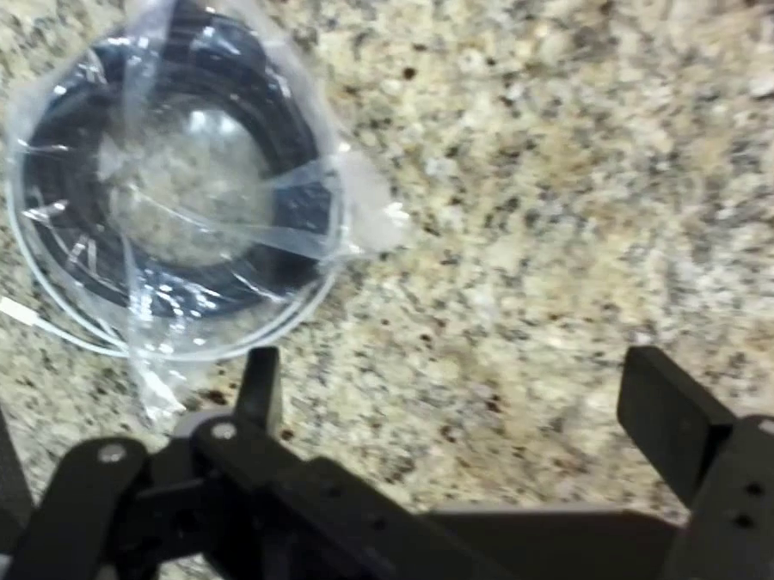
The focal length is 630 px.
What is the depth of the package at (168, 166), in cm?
27.7
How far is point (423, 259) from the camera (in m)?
0.284
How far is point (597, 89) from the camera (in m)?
0.247
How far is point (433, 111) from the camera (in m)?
0.259
